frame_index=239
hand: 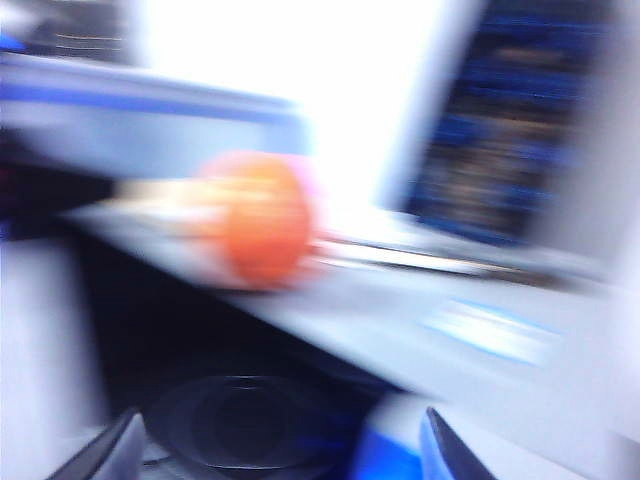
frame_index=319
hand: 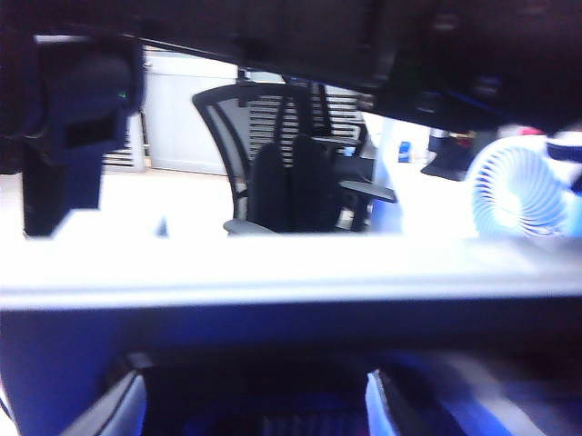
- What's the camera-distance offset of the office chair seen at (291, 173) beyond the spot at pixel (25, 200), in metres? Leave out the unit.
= 1.086
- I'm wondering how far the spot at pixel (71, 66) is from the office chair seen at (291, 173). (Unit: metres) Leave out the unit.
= 1.134
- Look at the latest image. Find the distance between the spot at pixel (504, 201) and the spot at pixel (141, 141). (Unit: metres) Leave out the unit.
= 2.915
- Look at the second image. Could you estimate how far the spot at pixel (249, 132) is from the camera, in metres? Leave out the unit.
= 1.366
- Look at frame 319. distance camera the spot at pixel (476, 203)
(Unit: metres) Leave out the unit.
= 0.609
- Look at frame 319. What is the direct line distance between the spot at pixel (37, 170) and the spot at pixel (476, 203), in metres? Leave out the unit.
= 0.550
